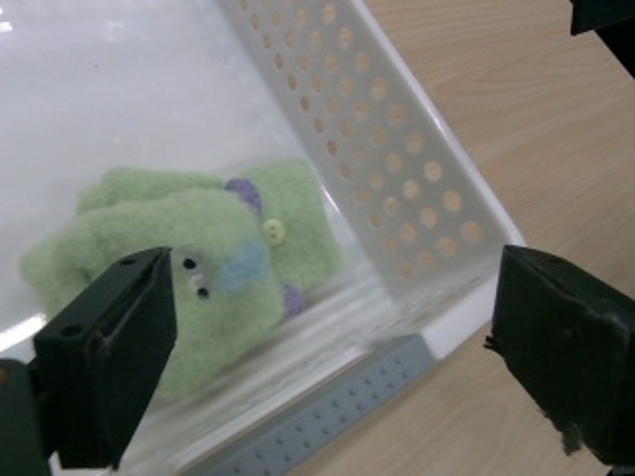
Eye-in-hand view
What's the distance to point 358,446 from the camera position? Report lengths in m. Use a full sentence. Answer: Point 358,446 appears at a camera distance of 0.198 metres.
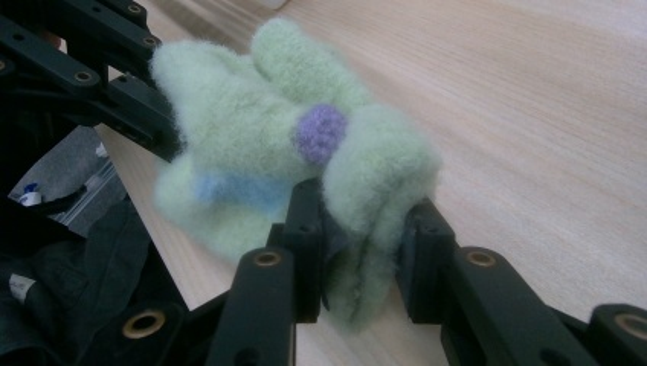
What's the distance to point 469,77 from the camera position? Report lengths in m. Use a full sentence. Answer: Point 469,77 appears at a camera distance of 0.135 metres.
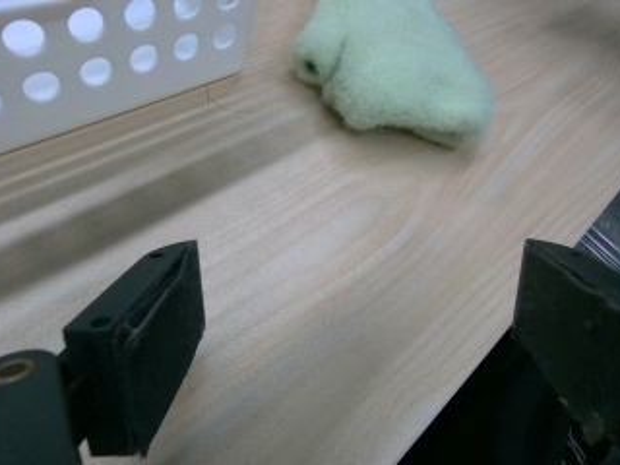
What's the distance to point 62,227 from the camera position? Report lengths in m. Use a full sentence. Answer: Point 62,227 appears at a camera distance of 0.121 metres.
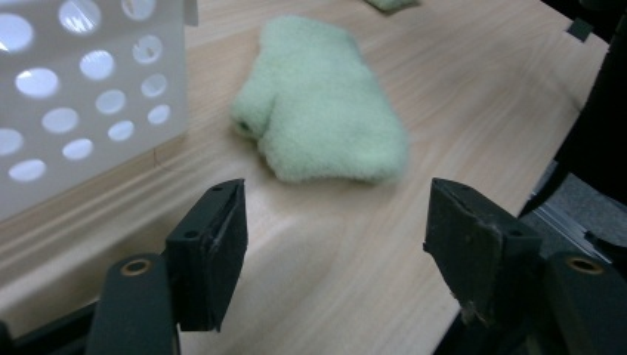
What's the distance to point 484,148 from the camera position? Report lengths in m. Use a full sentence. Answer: Point 484,148 appears at a camera distance of 0.197 metres.
